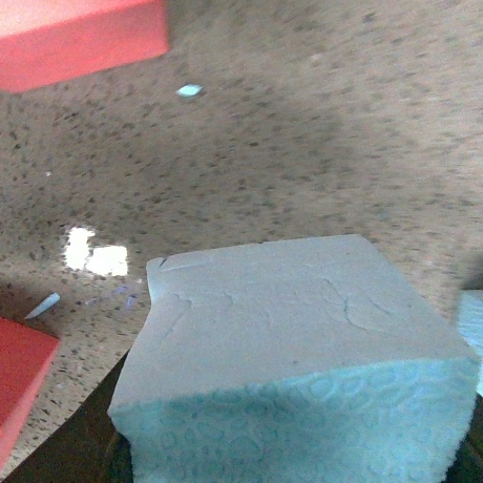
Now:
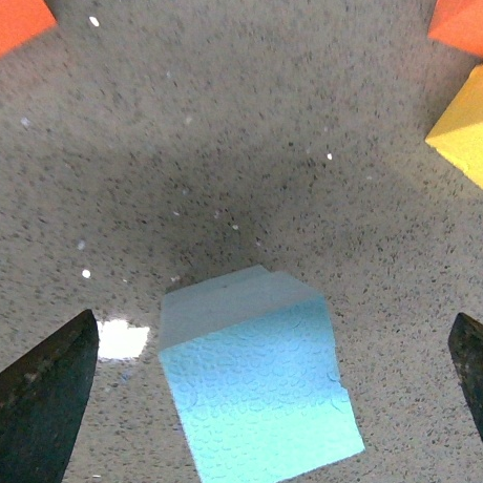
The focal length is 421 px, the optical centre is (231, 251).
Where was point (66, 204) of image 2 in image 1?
[389, 153]
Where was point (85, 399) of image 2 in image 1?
on the gripper
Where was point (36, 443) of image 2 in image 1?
on the gripper
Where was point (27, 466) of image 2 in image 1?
on the gripper
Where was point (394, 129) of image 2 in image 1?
out of view
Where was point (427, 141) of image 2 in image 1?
out of view
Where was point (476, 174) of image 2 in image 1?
out of view
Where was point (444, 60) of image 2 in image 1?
out of view
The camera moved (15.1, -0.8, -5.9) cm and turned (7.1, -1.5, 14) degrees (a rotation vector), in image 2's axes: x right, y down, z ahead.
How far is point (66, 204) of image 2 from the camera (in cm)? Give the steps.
In image 1: (389, 153)
Lens distortion: small
With the camera's turn undone = (389, 153) rotated by (-7.1, 1.5, -14) degrees = (376, 170)
Shift in x = 376 - 66 = 310 px
Pixels from centre = 376 - 231 = 145 px
Depth = (focal length * move right - pixels from centre * move ahead) / shift = (421 * 15.1 - 145 * (-5.9)) / 310 = (6357.1 - (-855.5)) / 310 = 7212.6 / 310 = 23.3 cm
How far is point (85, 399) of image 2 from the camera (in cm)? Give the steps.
In image 1: it moves with the camera, so can't triangulate
Depth by eye: about 9.3 cm
